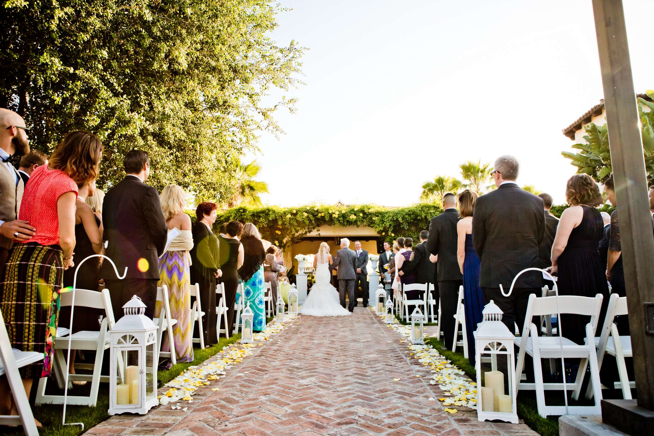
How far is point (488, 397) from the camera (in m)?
3.240
